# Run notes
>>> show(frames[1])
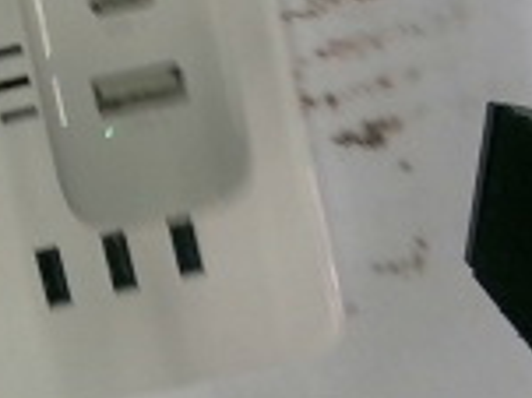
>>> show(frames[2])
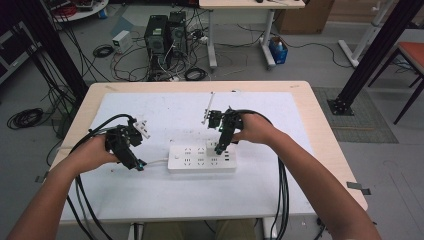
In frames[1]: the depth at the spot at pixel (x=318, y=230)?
6.4 inches.
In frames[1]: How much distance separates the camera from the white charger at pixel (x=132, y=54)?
5.9 inches.
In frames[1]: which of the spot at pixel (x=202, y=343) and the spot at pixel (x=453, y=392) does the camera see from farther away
The spot at pixel (x=453, y=392).
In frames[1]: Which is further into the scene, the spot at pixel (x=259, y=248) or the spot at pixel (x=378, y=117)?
The spot at pixel (x=378, y=117).
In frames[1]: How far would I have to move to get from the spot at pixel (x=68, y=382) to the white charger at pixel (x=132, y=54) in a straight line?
2.7 inches.
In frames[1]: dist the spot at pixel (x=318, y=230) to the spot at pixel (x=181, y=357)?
1.5 inches.
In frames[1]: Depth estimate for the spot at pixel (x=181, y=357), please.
6.4 inches.
